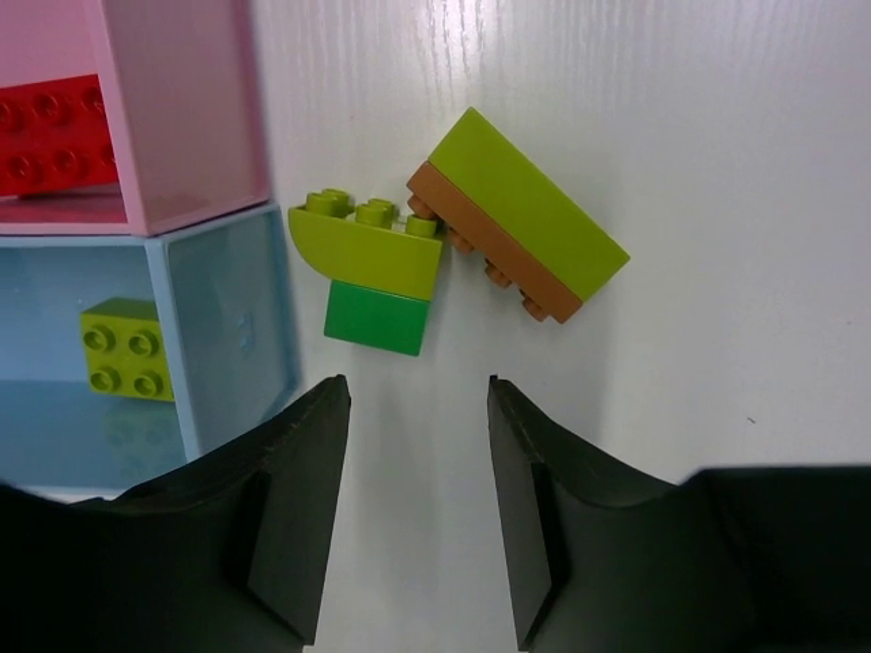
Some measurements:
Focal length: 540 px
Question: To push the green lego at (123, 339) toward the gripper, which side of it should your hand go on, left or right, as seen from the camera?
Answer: Left

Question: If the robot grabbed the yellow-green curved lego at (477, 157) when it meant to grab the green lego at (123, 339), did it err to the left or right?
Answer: Right

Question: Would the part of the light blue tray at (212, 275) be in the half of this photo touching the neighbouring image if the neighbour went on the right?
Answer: No

